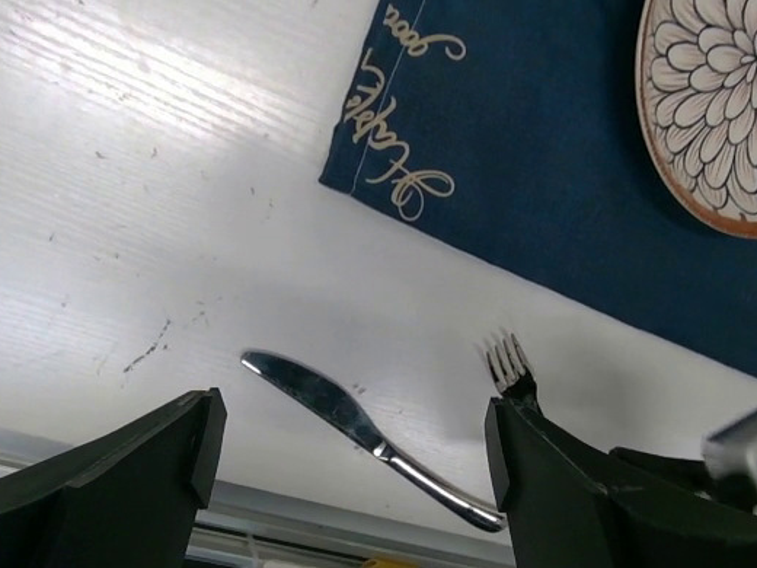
Reading this image like a line of Arabic text, which would you reach first, the knife seen at (302, 382) or the silver fork seen at (511, 373)?
=> the silver fork
To get the knife seen at (302, 382) sliding away from the silver fork seen at (511, 373), which side of it do I hit, left or right, camera view?
=> right
